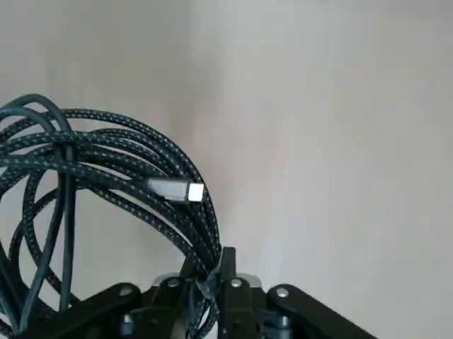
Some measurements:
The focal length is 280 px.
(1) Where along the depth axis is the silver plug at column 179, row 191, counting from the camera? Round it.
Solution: Roughly 13cm.
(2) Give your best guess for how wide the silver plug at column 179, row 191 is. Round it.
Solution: Roughly 1cm.
